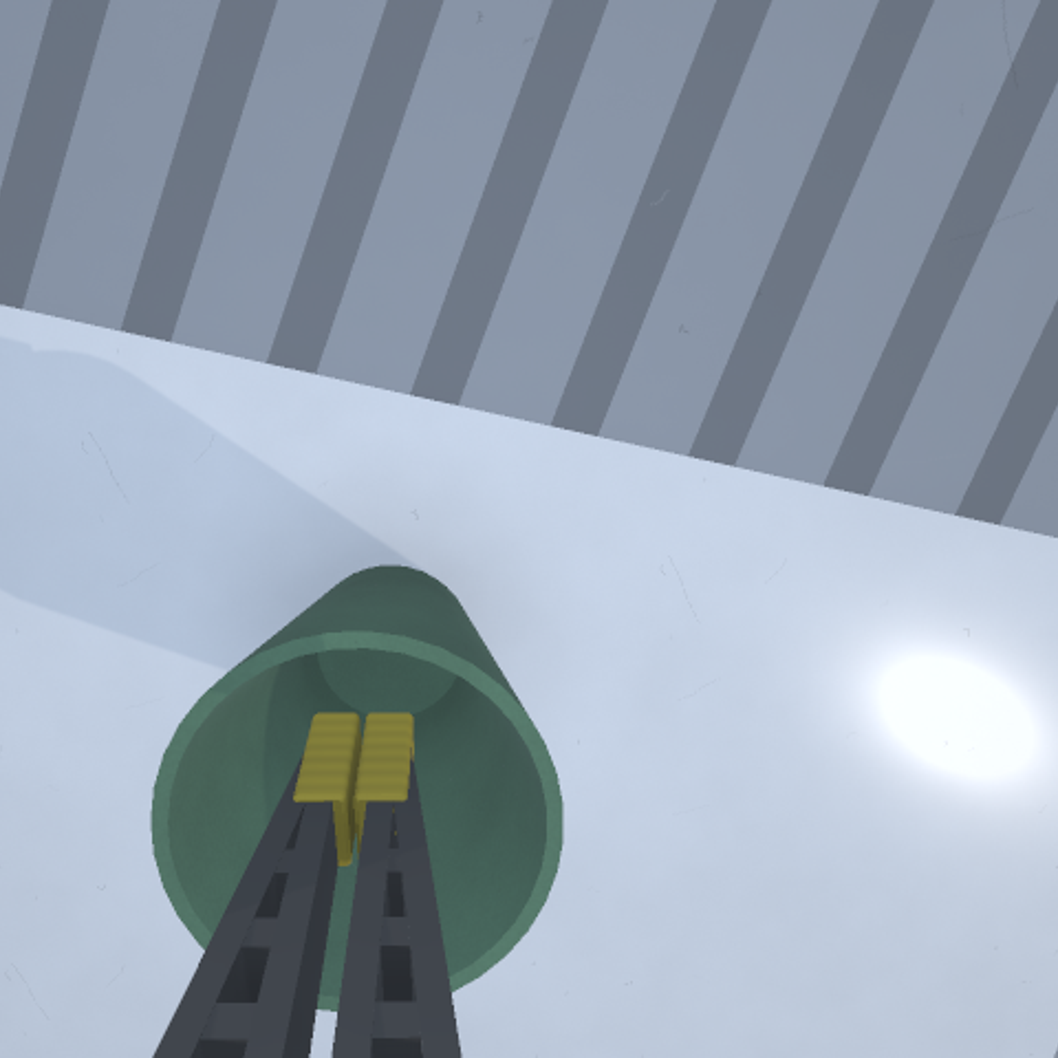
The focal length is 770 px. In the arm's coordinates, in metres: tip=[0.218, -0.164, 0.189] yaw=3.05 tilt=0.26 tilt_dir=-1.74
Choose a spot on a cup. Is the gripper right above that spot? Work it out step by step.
Cup: at (457, 765)
Spot straight below the gripper: (397, 581)
Gap right in the picture ≈ 0.016 m
Gap up in the picture ≈ -0.042 m
Picture right, in the arm's axes = (cos(yaw), sin(yaw)) = (cos(3.05), sin(3.05)) = (-0.996, 0.091)
Picture up, in the arm's axes = (-sin(yaw), cos(yaw)) = (-0.091, -0.996)
Move = gap right × picture right + gap up × picture up = 0.016 × (-0.996, 0.091) + (-0.042) × (-0.091, -0.996) = (-0.012, 0.043) m
Goal = tip + move = (0.218, -0.164) + (-0.012, 0.043) = (0.206, -0.121) m
Length of the move = √((-0.012)² + 0.043²) = 0.045 m
Lined up (within 0.02 m)? 0.045 ≥ 0.02, so no
